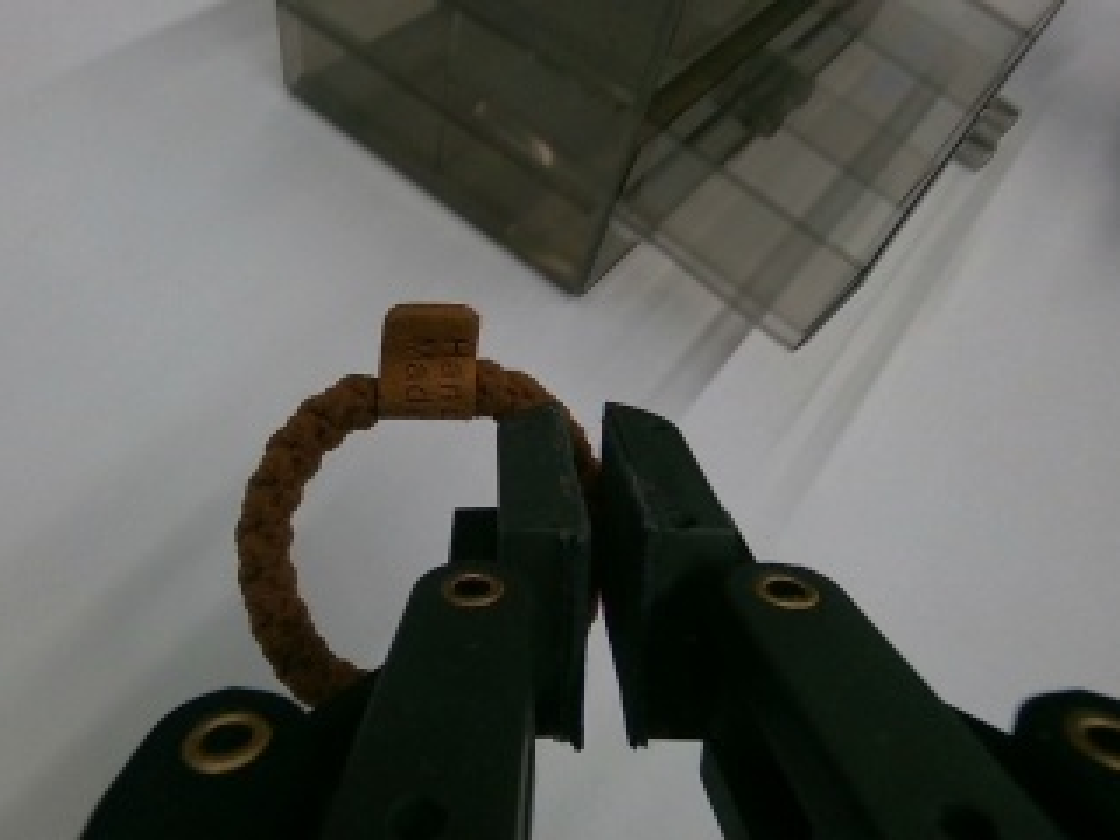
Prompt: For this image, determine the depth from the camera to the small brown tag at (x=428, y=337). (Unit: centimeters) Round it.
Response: Roughly 10 cm.

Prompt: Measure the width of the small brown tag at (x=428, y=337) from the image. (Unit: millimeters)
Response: Something like 12 mm.

